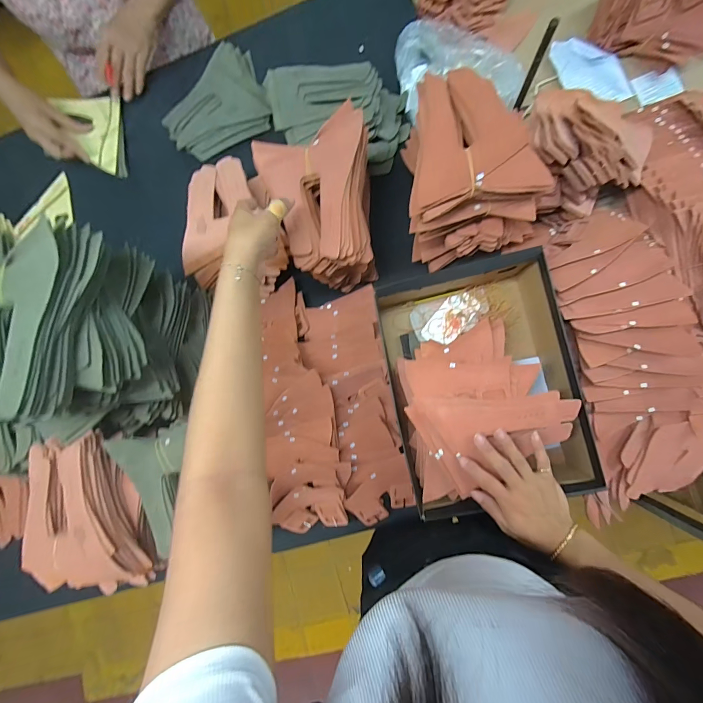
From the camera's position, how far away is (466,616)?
232mm

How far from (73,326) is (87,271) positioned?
0.061 m

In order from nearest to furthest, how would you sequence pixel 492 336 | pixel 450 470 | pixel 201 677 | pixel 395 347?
1. pixel 201 677
2. pixel 450 470
3. pixel 492 336
4. pixel 395 347

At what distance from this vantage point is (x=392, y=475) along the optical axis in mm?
559

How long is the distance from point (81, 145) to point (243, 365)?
2.234 ft

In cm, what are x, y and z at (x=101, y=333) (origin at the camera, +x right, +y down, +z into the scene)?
(-27.6, -2.0, 38.1)

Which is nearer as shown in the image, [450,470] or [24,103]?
[450,470]

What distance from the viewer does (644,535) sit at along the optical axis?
3.980 feet

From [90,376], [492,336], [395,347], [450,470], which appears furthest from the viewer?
[395,347]

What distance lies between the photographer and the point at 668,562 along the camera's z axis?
46.60 inches

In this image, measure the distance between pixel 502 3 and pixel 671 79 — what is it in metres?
0.322

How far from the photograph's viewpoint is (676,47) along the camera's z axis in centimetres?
56.2

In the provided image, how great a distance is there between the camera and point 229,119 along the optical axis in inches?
25.97

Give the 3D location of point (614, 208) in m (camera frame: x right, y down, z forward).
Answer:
(0.465, -0.254, 0.610)

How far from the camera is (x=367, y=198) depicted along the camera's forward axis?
592 mm

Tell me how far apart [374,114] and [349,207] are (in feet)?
0.706

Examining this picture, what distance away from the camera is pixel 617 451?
545 millimetres

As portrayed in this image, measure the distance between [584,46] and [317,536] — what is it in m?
0.991

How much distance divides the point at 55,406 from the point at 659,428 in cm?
78.7

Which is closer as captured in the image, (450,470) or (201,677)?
(201,677)

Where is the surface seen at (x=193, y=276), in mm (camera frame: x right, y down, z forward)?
(-263, -125, 573)

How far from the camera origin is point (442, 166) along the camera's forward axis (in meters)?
0.435

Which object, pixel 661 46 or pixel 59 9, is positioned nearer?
pixel 661 46
